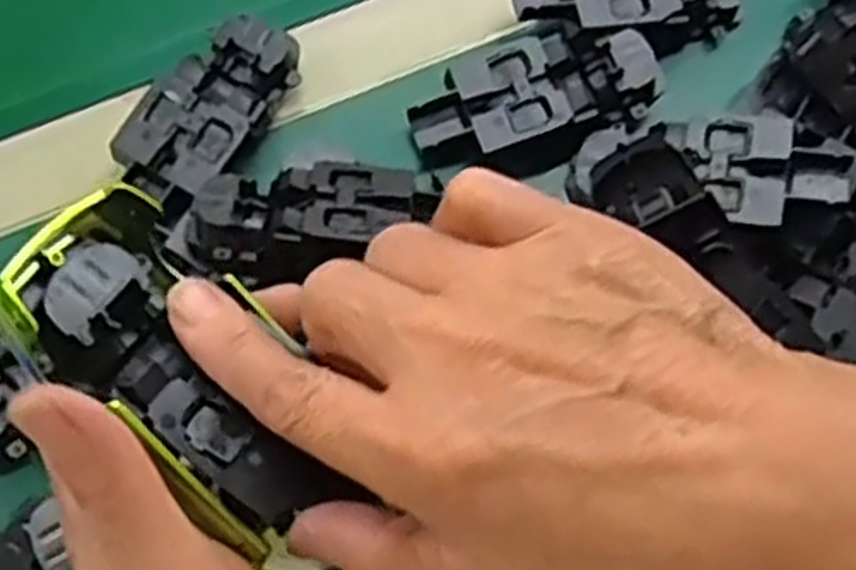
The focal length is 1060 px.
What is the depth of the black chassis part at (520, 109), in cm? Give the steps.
Edge pixels: (412, 144), (655, 54)
Physical size ≈ 10.4 cm
Apparent size = sqrt((655 - 412)^2 + (144 - 54)^2) = 259 px
Depth = focal length * physical size / apparent size = 1060 * 10.4 / 259 = 42.6 cm
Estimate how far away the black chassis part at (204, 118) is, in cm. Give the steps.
Edge pixels: (132, 183), (286, 31)
Physical size ≈ 8.7 cm
Apparent size = sqrt((286 - 132)^2 + (183 - 31)^2) = 216 px
Depth = focal length * physical size / apparent size = 1060 * 8.7 / 216 = 42.7 cm
